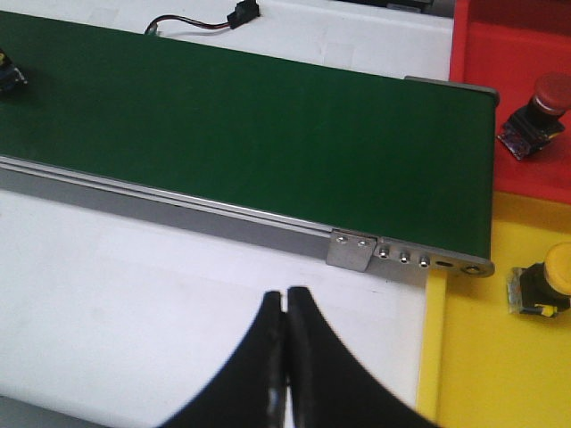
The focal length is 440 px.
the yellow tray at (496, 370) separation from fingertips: 27.7 centimetres.
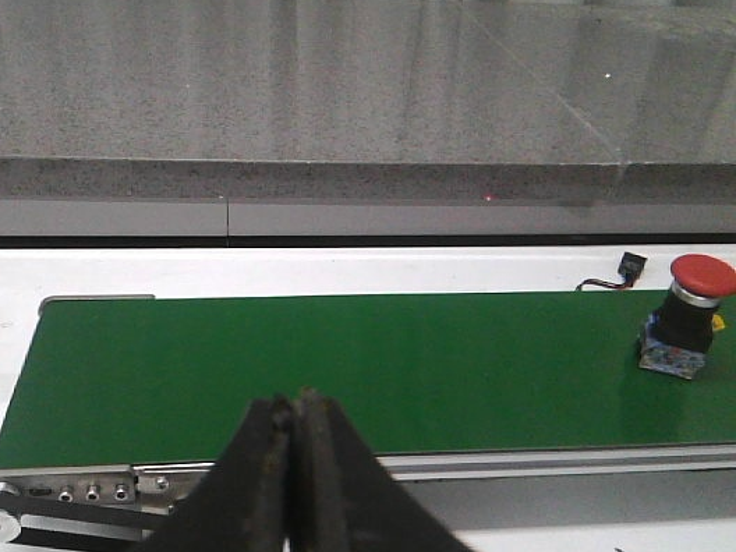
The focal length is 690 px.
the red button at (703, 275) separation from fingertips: 40.2 centimetres.
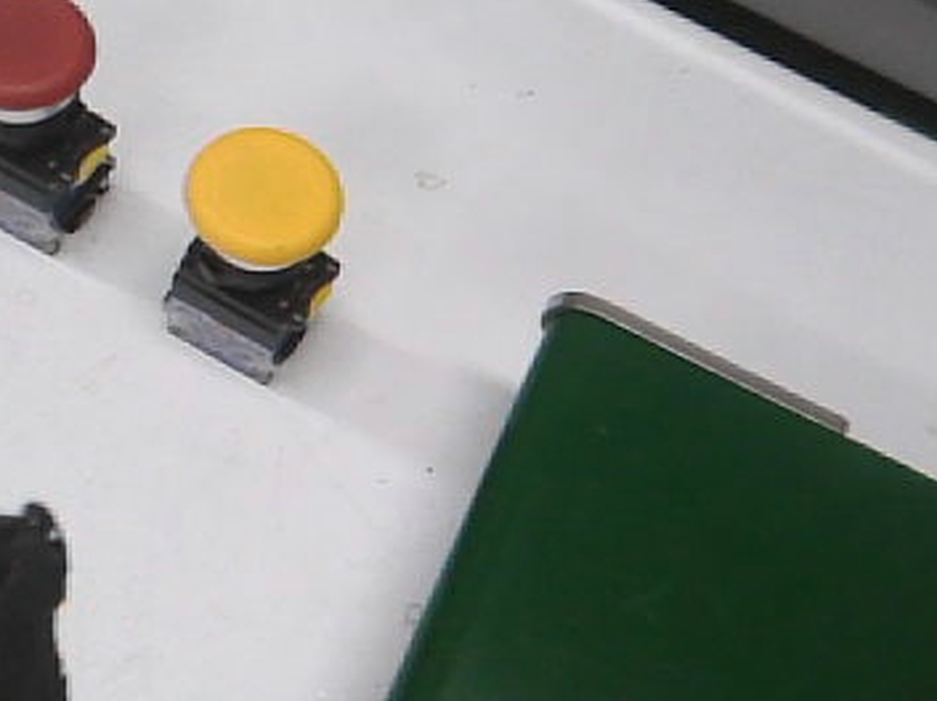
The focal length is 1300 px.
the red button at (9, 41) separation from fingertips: 25.6 centimetres.
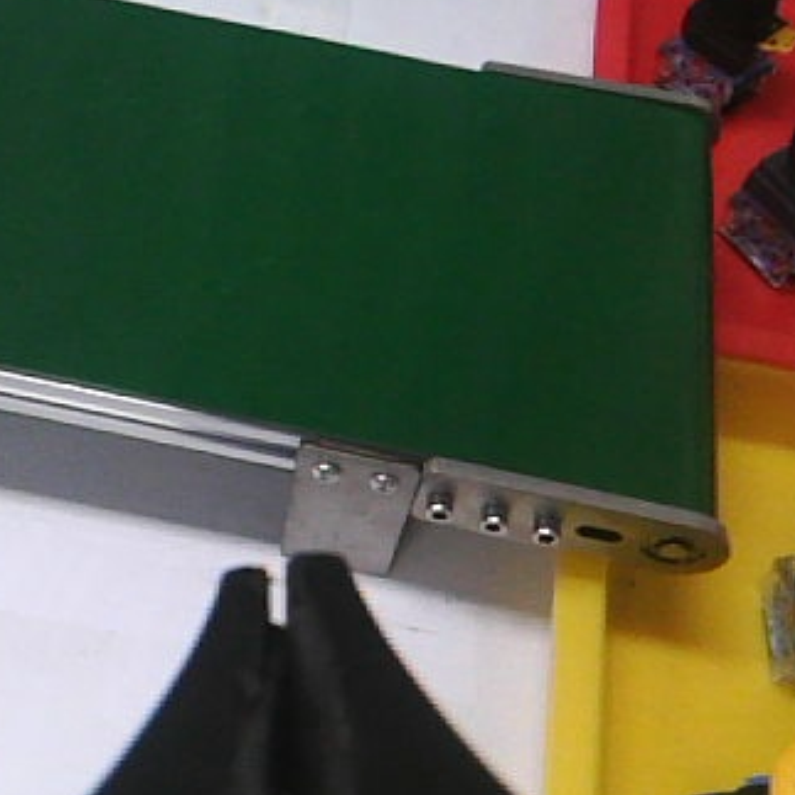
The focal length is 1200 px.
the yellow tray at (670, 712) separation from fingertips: 26.8 centimetres.
